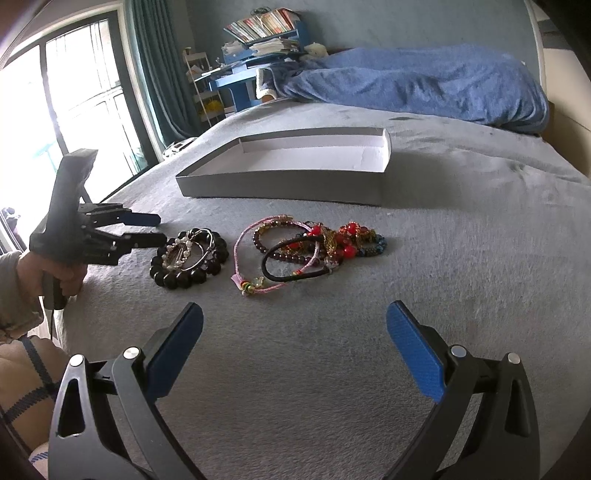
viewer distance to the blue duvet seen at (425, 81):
63.6 cm
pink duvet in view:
no
